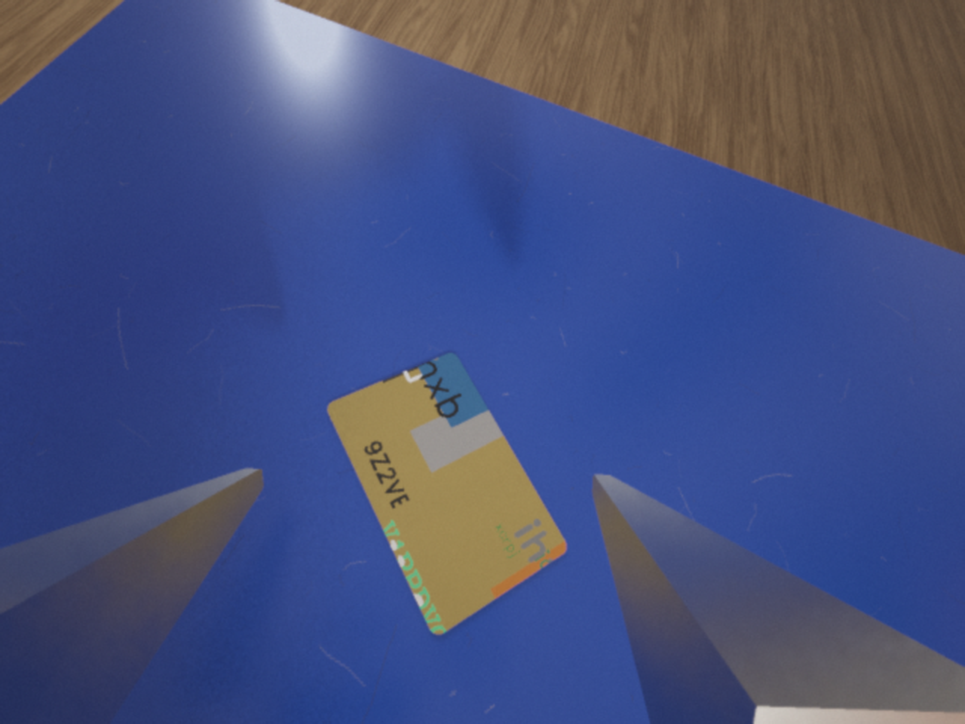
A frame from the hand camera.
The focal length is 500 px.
Straight-line range from the fingertips to the card: 45 millimetres.
In the photo, point (741, 285) is found to the right of the gripper.
Measured left/right from the fingertips, point (915, 495) sits 202 millimetres to the right.
The axial distance from the jaws to point (153, 462) is 24 millimetres.
The arm's lateral step to align the jaws with point (153, 462) is 92 millimetres to the left.
